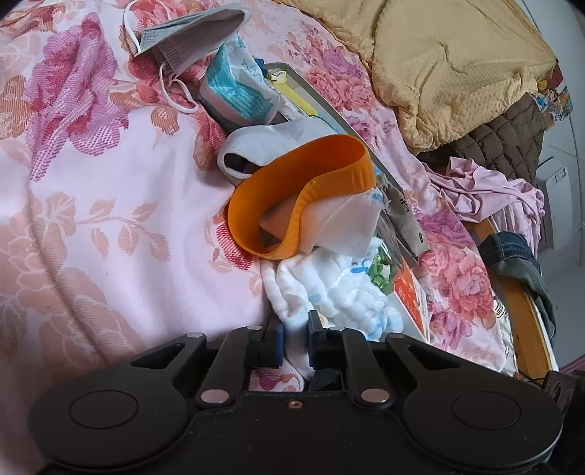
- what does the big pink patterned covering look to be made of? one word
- fabric
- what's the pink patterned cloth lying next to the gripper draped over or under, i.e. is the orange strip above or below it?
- orange strip is above it
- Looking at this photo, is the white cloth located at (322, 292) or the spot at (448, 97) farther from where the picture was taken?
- the spot at (448, 97)
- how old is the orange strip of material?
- can't tell from a photo
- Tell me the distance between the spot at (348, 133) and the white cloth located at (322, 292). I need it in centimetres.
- roughly 42cm
